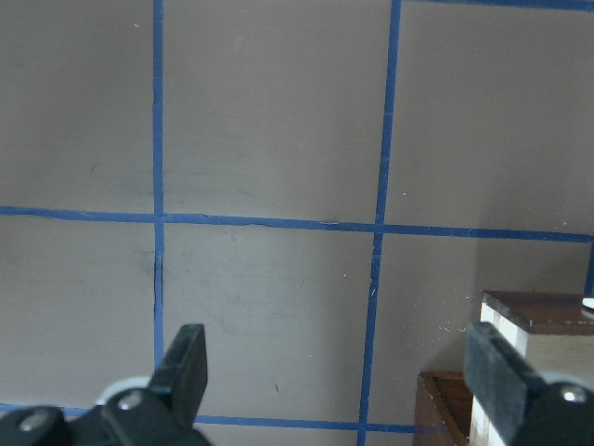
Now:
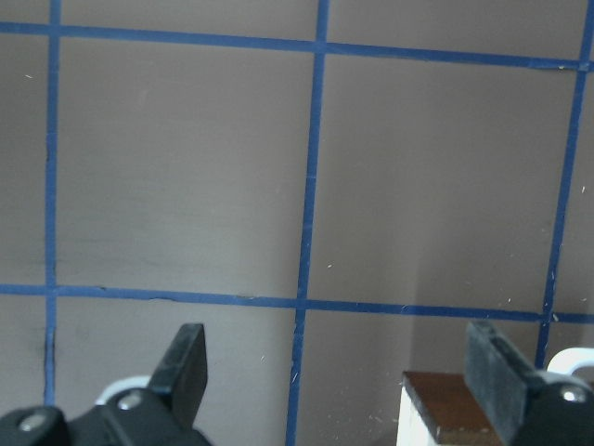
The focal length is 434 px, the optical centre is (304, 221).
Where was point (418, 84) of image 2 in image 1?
[487, 26]
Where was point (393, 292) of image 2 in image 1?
[460, 216]
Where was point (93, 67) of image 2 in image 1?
[195, 16]
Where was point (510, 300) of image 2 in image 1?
[565, 223]
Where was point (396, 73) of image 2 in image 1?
[467, 16]
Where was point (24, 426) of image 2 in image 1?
on the gripper
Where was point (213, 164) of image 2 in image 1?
[301, 103]
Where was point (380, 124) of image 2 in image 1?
[452, 64]
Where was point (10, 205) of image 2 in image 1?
[123, 143]
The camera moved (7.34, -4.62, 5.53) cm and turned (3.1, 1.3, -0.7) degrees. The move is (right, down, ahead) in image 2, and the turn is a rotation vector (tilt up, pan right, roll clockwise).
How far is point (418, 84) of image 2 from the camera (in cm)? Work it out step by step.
Same point in image 1: (487, 26)
Lens distortion: small
Without the rotation = (487, 26) rotated by (-3.1, -1.3, 0.7) degrees = (474, 57)
Shift in x = 474 - 418 = 56 px
Pixels from centre = 474 - 304 = 170 px
Depth = (focal length · move right - pixels from centre · move ahead) / shift = (434 · 7.34 - 170 · 5.53) / 56 = (3185.56 - 940.1) / 56 = 2245.46 / 56 = 40.1 cm
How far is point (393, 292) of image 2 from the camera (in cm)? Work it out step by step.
Same point in image 1: (460, 216)
Lens distortion: small
Without the rotation = (460, 216) rotated by (-3.1, -1.3, 0.7) degrees = (449, 241)
Shift in x = 449 - 393 = 56 px
Pixels from centre = 449 - 304 = 145 px
Depth = (focal length · move right - pixels from centre · move ahead) / shift = (434 · 7.34 - 145 · 5.53) / 56 = (3185.56 - 801.85) / 56 = 2383.71 / 56 = 42.6 cm
